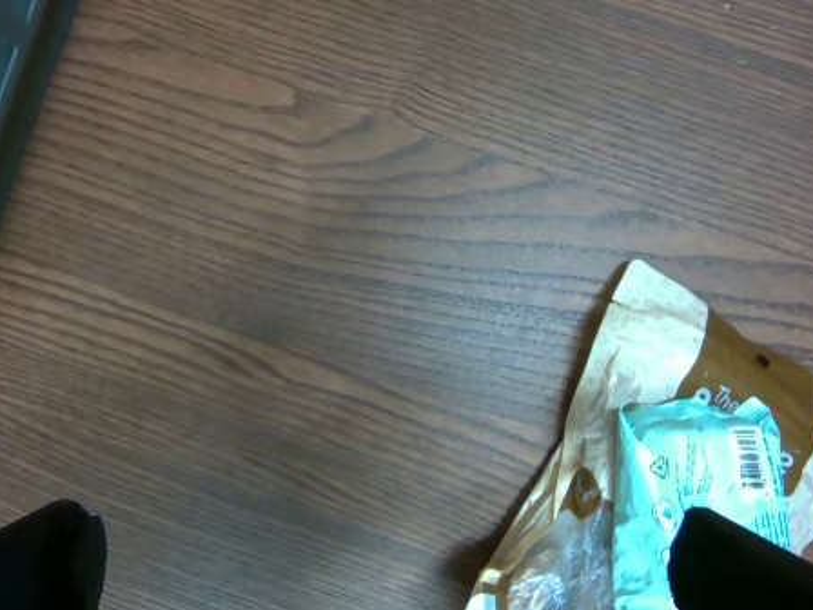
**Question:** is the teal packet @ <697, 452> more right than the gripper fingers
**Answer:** yes

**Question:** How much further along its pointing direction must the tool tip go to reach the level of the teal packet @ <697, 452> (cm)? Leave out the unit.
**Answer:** 12

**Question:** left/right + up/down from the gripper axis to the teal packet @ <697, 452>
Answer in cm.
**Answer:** right by 13, down by 8

